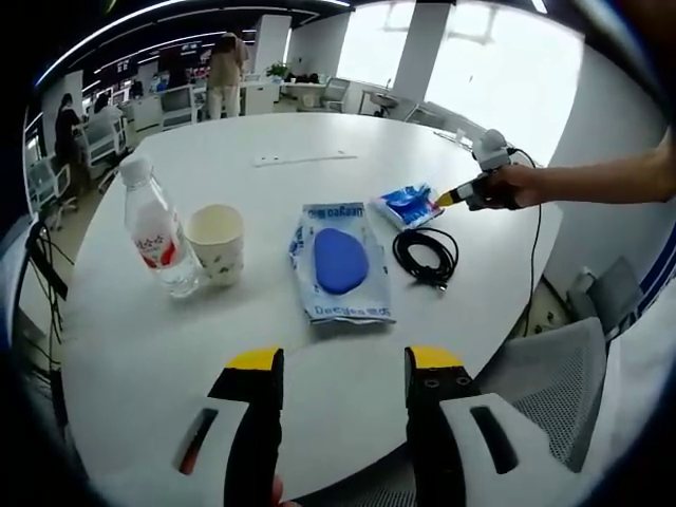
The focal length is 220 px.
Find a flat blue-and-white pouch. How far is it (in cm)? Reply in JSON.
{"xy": [340, 306], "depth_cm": 24.7}
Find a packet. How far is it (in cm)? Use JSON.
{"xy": [406, 205], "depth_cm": 39.5}
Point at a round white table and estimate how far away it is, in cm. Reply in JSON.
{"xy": [317, 137], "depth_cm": 67.5}
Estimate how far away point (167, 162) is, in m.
0.442
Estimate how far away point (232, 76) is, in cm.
168.3
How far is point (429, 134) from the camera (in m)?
1.159
